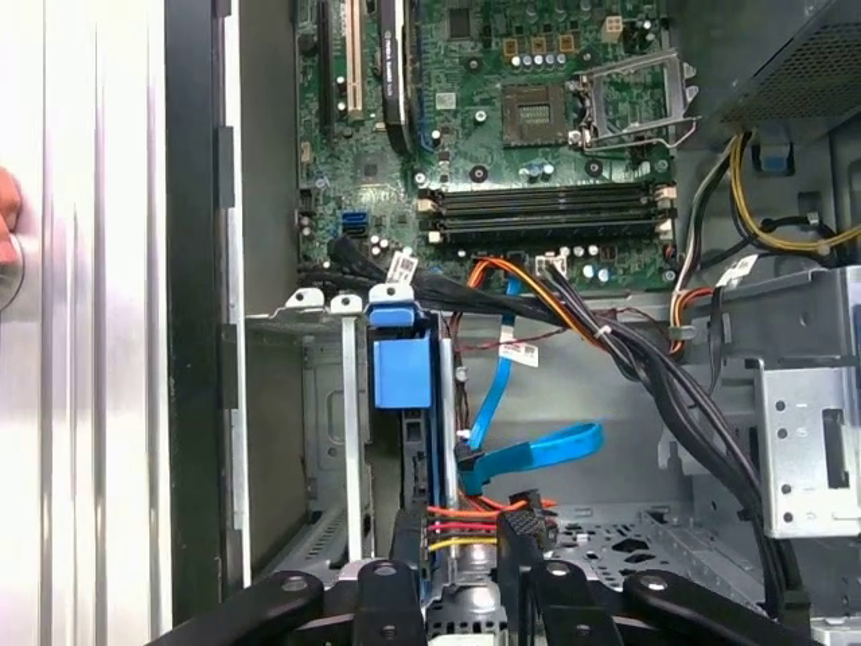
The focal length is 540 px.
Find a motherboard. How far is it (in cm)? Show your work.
Location: (447, 151)
Edge pixels: (300, 145), (663, 145)
Apparent size = 663 - 300 = 363 px
Real size ~ 23.6 cm
Distance = focal length * real size / apparent size = 540 * 23.6 / 363 = 35.1 cm
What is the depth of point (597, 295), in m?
0.348
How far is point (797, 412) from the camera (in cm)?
19.2
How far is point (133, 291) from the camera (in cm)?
38.1
